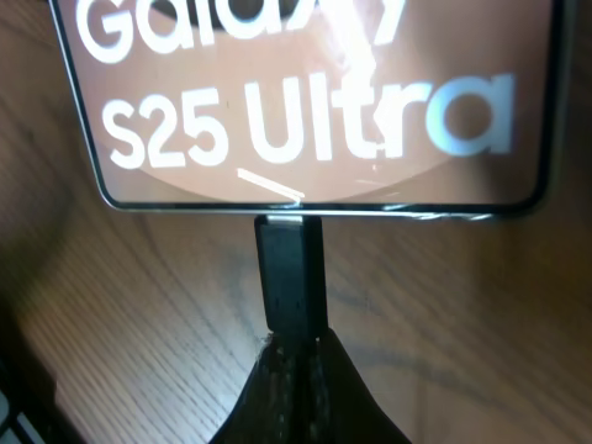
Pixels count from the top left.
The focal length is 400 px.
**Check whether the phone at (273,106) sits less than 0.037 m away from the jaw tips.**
No

